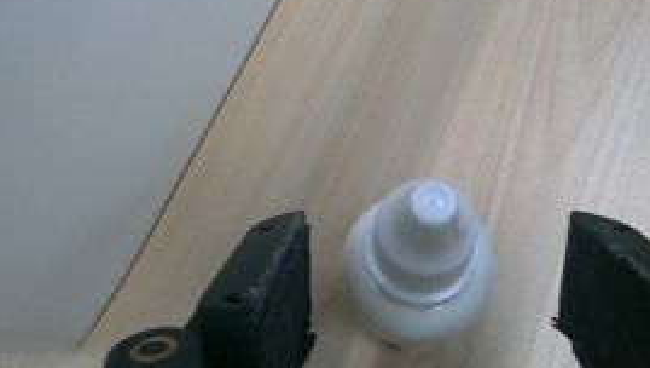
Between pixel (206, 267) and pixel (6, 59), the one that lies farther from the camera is pixel (206, 267).
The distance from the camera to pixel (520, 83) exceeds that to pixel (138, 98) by 1.6 inches.
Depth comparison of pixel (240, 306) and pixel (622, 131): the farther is pixel (622, 131).
